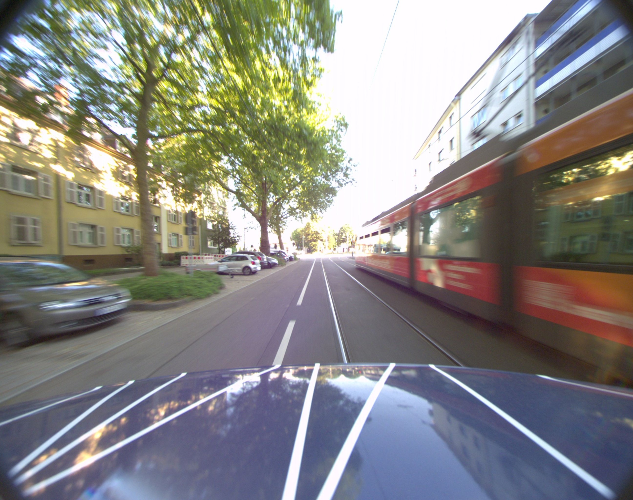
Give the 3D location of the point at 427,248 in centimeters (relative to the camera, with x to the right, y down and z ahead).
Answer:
(287, -10, 584)

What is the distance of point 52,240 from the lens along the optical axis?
14591 mm

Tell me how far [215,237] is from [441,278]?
121 feet

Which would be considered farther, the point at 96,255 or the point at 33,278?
the point at 96,255

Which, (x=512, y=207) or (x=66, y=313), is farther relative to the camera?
(x=66, y=313)

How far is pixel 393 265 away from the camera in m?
8.45

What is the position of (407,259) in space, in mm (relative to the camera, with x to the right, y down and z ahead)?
(2851, 235, 7076)

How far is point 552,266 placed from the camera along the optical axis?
2645 millimetres

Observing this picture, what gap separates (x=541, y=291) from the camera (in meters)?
2.74

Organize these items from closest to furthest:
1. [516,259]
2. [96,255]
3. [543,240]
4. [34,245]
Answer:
[543,240] < [516,259] < [34,245] < [96,255]

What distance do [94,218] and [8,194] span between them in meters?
4.81

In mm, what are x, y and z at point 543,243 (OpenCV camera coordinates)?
(2780, -106, 2739)

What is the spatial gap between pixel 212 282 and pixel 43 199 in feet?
49.1

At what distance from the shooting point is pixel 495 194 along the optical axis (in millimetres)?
3493

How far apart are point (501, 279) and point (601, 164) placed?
1.74m

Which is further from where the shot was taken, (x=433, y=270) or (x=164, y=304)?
(x=164, y=304)

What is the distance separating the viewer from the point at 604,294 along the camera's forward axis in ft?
7.09

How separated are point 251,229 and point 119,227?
18.3 m

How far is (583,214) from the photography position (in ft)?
7.47

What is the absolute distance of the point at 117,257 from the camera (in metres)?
19.2

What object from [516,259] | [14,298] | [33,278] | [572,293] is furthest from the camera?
[33,278]

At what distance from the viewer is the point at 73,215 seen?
52.1 ft

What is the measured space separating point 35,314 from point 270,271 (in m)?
15.0
